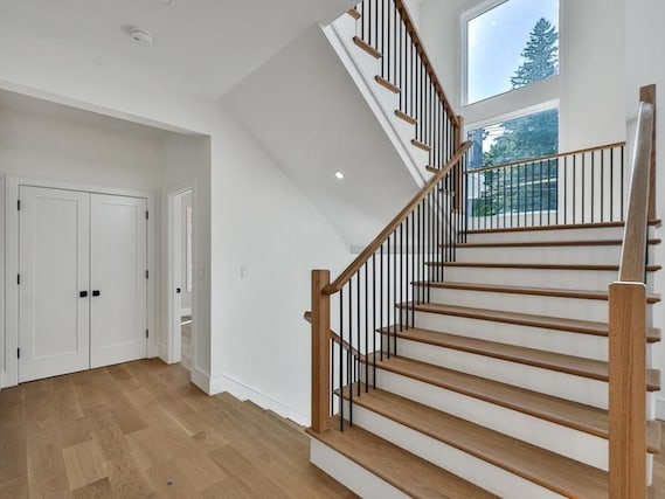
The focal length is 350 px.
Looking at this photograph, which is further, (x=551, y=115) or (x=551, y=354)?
(x=551, y=115)

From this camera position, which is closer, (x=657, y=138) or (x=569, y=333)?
(x=569, y=333)

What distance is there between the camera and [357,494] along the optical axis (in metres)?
1.93

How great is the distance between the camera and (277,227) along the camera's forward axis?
3933 millimetres

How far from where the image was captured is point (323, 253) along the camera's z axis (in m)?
4.44

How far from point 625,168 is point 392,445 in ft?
12.5

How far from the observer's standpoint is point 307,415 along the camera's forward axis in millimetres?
4206

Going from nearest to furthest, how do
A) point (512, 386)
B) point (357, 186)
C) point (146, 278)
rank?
1. point (512, 386)
2. point (357, 186)
3. point (146, 278)

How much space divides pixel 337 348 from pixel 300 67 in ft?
9.61

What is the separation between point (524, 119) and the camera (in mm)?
4848

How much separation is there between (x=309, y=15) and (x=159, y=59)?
51.6 inches

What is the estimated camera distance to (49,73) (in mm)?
2556

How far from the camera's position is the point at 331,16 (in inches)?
89.4

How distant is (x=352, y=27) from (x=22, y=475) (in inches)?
144

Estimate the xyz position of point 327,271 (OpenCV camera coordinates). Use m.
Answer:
(-0.03, 0.14, 2.25)

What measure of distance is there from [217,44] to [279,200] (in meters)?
1.70

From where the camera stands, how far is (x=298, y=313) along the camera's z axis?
13.9 feet

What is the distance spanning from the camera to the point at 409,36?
3.19m

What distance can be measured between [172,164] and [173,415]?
107 inches

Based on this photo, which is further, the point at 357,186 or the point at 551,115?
the point at 551,115

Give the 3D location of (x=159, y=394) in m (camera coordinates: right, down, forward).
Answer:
(-1.61, 1.35, 3.24)

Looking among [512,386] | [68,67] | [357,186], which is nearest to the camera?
[512,386]

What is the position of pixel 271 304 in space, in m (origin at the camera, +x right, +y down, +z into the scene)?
(-0.69, 0.62, 3.93)
